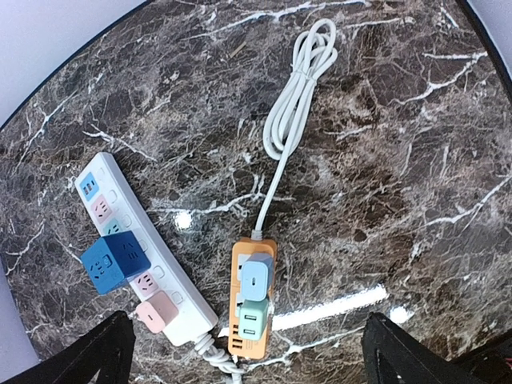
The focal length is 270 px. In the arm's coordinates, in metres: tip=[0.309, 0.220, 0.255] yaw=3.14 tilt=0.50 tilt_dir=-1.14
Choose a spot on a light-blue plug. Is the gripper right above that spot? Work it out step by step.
Light-blue plug: pixel (258, 279)
Going straight down, the gripper lands at: (294, 235)
Gap right in the image ~ -0.031 m
Gap up in the image ~ -0.035 m
Image right, in the arm's axes = (cos(yaw), sin(yaw)) = (cos(3.14), sin(3.14)) = (-1.000, 0.002)
Image up, in the arm's axes = (-sin(yaw), cos(yaw)) = (-0.002, -1.000)
Move = gap right * image right + gap up * image up = -0.031 * (-1.000, 0.002) + (-0.035) * (-0.002, -1.000) = (0.031, 0.035) m
Goal = tip + move = (0.309, 0.220) + (0.031, 0.035) = (0.340, 0.255) m
Distance to move = sqrt(0.031**2 + 0.035**2) = 0.047 m
Lined up (within 0.02 m)? 0.047 >= 0.02, so no
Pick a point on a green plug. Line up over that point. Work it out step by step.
Green plug: pixel (253, 320)
Going straight down, the gripper lands at: (294, 235)
Gap right in the image ~ -0.036 m
Gap up in the image ~ -0.081 m
Image right, in the arm's axes = (cos(yaw), sin(yaw)) = (cos(3.14), sin(3.14)) = (-1.000, 0.002)
Image up, in the arm's axes = (-sin(yaw), cos(yaw)) = (-0.002, -1.000)
Move = gap right * image right + gap up * image up = -0.036 * (-1.000, 0.002) + (-0.081) * (-0.002, -1.000) = (0.036, 0.081) m
Goal = tip + move = (0.309, 0.220) + (0.036, 0.081) = (0.345, 0.301) m
Distance to move = sqrt(0.036**2 + 0.081**2) = 0.089 m
Lined up before the move (within 0.02 m)? 0.089 >= 0.02, so no
